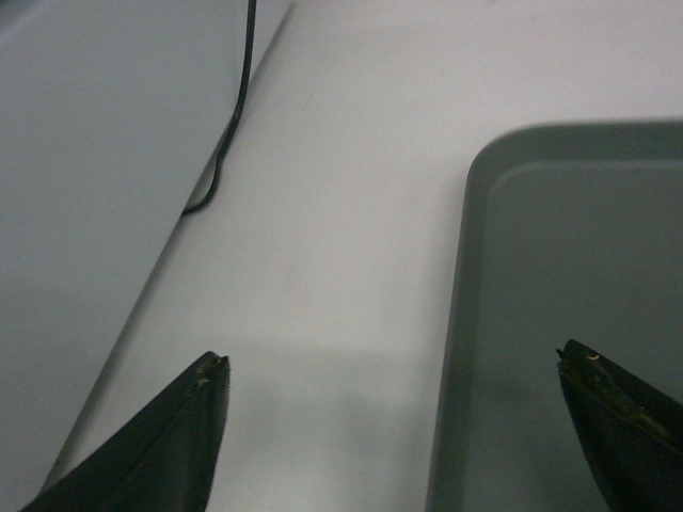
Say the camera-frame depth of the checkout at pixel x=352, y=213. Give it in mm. Around 222 mm.
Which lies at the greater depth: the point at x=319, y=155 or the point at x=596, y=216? It would be the point at x=319, y=155.
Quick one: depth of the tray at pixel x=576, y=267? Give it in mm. Maybe 171 mm.
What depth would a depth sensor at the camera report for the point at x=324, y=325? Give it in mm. Looks like 185 mm.
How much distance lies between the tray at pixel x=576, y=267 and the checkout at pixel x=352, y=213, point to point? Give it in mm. It's about 106 mm.
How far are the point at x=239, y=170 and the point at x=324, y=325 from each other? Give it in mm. ~129 mm
